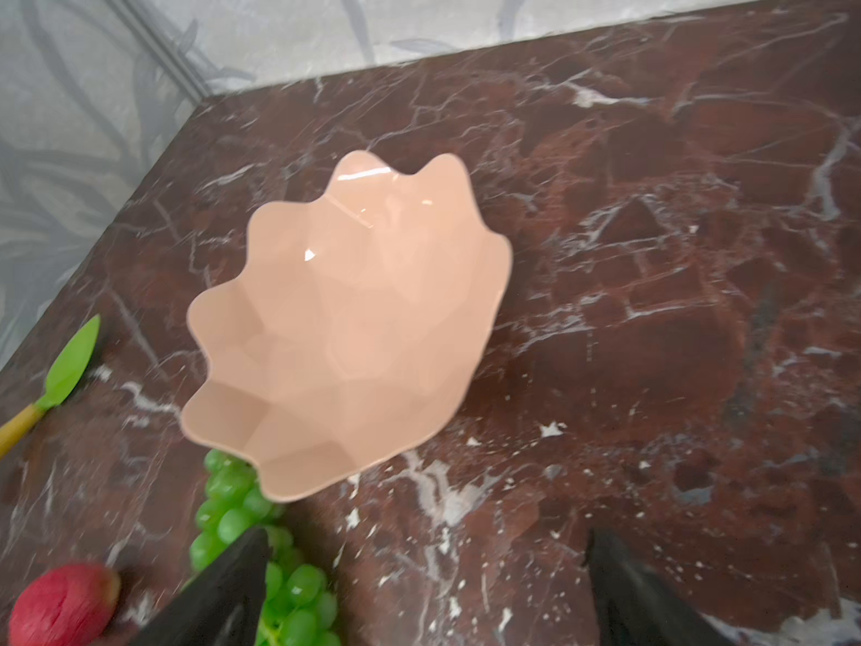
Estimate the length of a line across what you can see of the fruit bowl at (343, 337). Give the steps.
True size ~ 23.9 cm
Opposite edges: (181, 421), (494, 232)
Apparent size = sqrt((494 - 181)**2 + (421 - 232)**2) = 366 px
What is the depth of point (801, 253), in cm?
22.8
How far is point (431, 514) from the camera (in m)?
0.236
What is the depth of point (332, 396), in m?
0.287
